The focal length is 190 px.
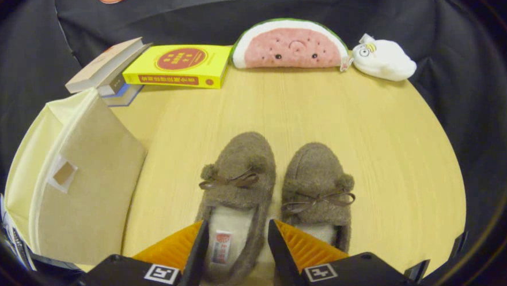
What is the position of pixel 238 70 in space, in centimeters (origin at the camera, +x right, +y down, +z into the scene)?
(-3.7, -21.7, 45.5)

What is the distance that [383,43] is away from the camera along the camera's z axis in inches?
13.83

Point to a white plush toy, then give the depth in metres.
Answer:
(384, 60), 0.350 metres

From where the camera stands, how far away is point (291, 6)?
50.1 cm

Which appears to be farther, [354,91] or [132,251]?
[354,91]

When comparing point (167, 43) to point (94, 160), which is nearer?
point (94, 160)

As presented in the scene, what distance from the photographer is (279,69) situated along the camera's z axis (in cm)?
45.3

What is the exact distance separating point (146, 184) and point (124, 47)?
50.1 centimetres

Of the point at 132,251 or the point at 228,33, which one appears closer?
the point at 132,251

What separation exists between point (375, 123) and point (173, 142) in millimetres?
399

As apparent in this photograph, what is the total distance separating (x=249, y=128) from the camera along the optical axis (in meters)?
0.322

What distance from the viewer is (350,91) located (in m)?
0.392

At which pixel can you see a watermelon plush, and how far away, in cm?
(292,46), 37.6 cm

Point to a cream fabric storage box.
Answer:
(77, 183)

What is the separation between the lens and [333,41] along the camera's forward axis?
36.5 centimetres

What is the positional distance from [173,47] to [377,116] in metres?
0.581

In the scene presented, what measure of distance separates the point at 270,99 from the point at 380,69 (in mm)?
333

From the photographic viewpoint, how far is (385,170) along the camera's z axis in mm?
252

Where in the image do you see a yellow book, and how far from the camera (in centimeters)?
[178,65], 38.7 centimeters

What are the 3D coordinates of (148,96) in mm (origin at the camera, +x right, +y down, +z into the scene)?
(-269, -138, 409)

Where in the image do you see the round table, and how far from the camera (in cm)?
[388, 125], 31.8 cm

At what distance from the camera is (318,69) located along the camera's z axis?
452 millimetres
